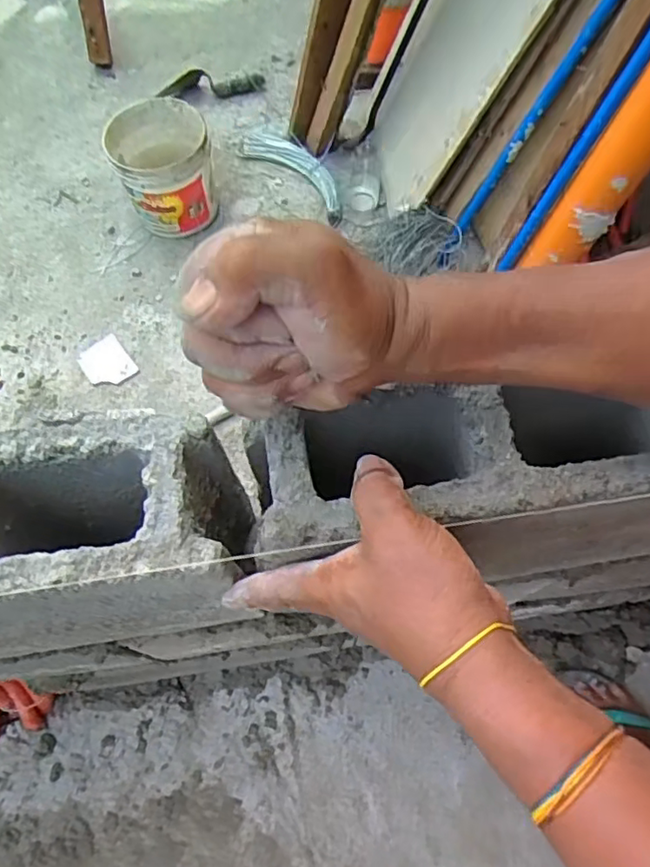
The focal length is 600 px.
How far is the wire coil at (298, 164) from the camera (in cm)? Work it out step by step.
Opposite edges: (242, 137), (340, 210)
Real size ≈ 27.6 cm
Apparent size = √((340 − 242)² + (210 − 137)²) = 122 px
Depth = focal length × real size / apparent size = 600 × 27.6 / 122 = 135.7 cm
